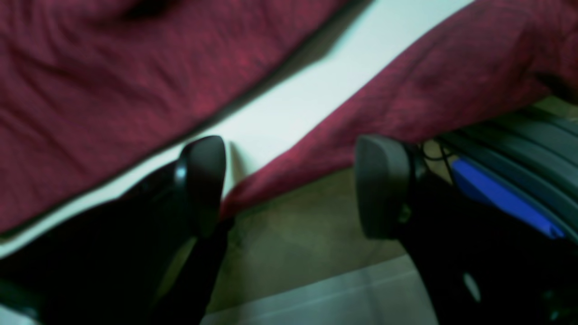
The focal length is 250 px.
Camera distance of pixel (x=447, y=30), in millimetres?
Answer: I'd estimate 91 mm.
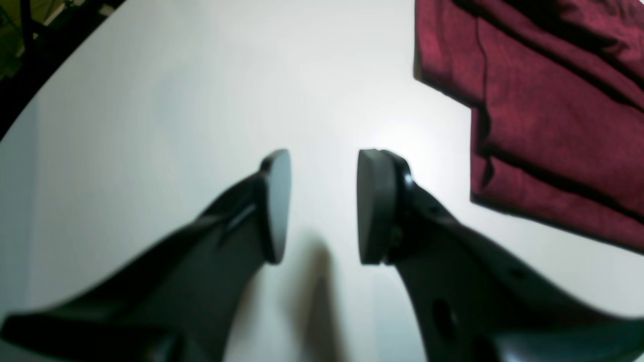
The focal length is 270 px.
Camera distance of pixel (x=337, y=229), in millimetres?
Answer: I'd estimate 162 mm.
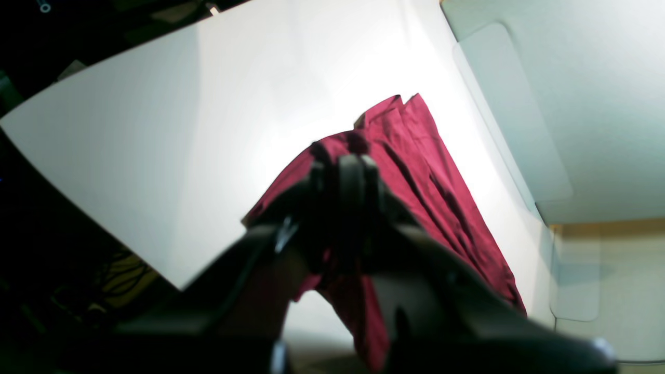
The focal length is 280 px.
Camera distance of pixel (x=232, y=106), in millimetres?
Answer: I'd estimate 322 mm.
